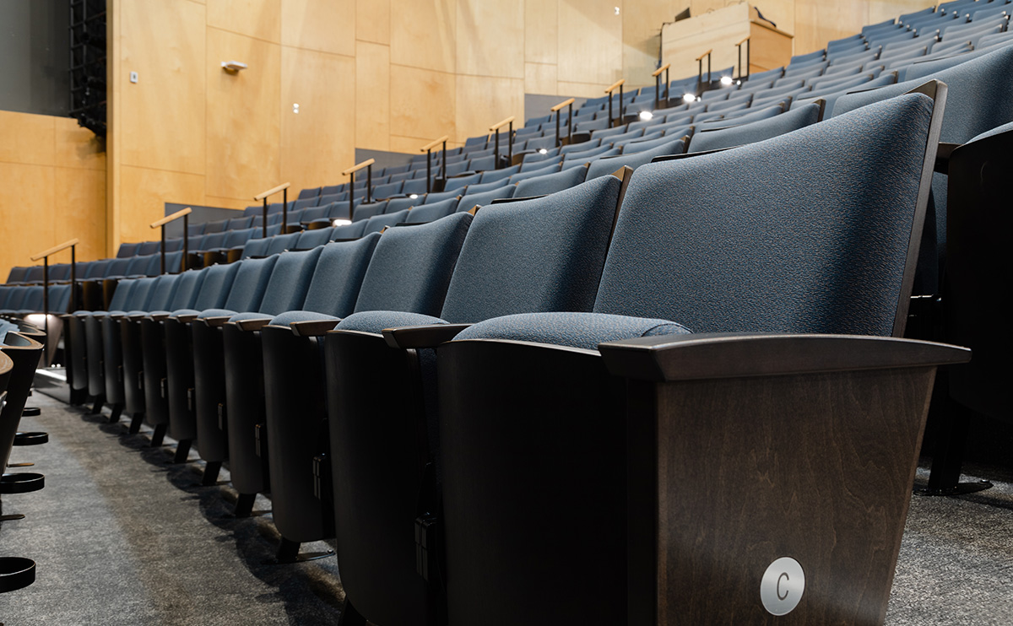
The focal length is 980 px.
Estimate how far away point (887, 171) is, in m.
1.294
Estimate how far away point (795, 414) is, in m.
1.116
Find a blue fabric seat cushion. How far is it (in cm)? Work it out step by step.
Pixel: (569, 327)
Edge pixels: (456, 337), (689, 329)
Size in the image = sqrt((689 - 456)**2 + (337 - 329)**2) = 233 px
Actual size ~ 29.5 cm
Depth = focal length * actual size / size in the image = 980 * 29.5 / 233 = 124.1 cm
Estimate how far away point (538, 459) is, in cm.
122.6
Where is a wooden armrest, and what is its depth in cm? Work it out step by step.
Pixel: (769, 354)
Edge pixels: (604, 358), (969, 352)
Size in the image = sqrt((969 - 604)**2 + (358 - 352)**2) = 365 px
Actual size ~ 38.1 cm
Depth = focal length * actual size / size in the image = 980 * 38.1 / 365 = 102.3 cm
